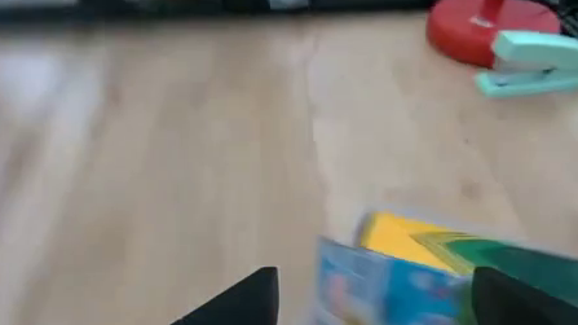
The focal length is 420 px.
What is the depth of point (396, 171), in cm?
33.7
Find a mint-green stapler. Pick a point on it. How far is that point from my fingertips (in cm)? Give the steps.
Where the fingertips would meet: at (374, 282), depth: about 10.9 cm
Mint-green stapler: at (546, 61), depth: about 39.0 cm
Ahead = object depth - fingertip depth = 39.0 - 10.9 = 28.1 cm
Right of the fingertips: about 18.8 cm
Down from the fingertips: about -15.9 cm
Distance = sqrt(ahead^2 + right^2 + down^2) = sqrt(28.1^2 + 18.8^2 + (-15.9)^2) = 37.4 cm
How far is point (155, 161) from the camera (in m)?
0.343
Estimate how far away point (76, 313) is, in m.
0.252
